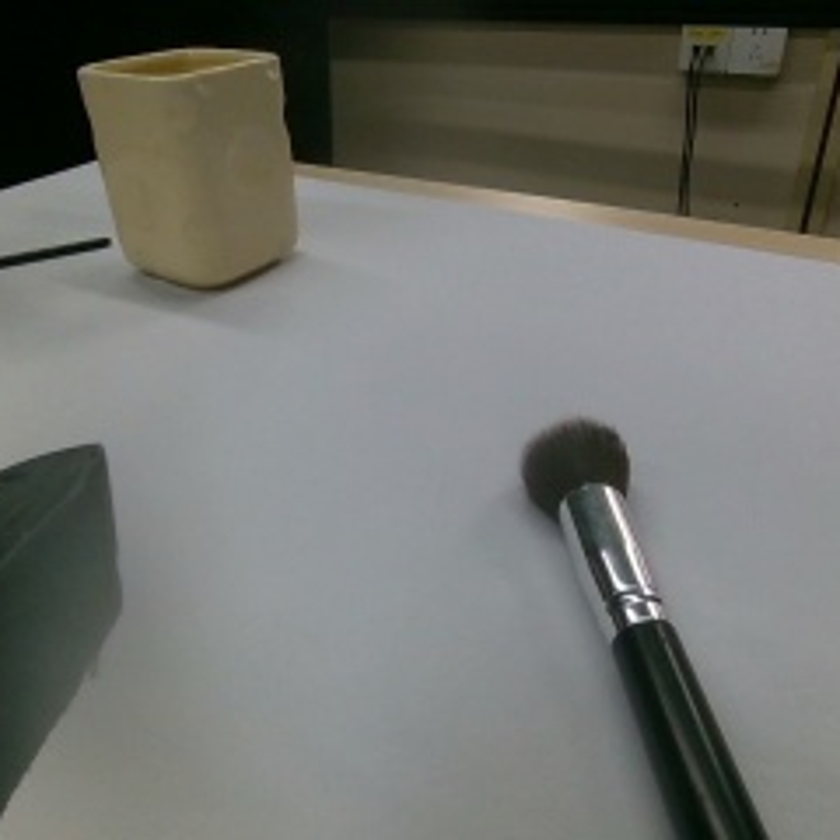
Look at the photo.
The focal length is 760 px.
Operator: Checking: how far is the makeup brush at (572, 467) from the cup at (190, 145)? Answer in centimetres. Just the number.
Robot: 25.2
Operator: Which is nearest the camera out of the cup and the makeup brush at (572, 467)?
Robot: makeup brush
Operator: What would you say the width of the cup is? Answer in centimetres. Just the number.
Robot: 9.4
